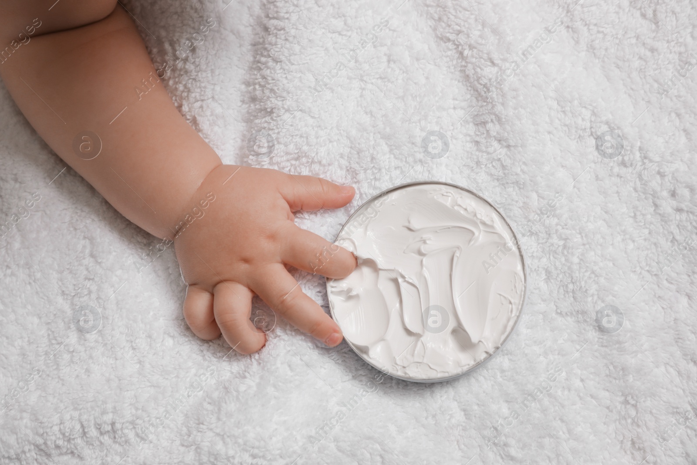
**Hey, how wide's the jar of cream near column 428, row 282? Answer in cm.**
About 7.8 centimeters, judging by the image.

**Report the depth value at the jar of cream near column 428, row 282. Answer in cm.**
Approximately 24.6 centimeters.

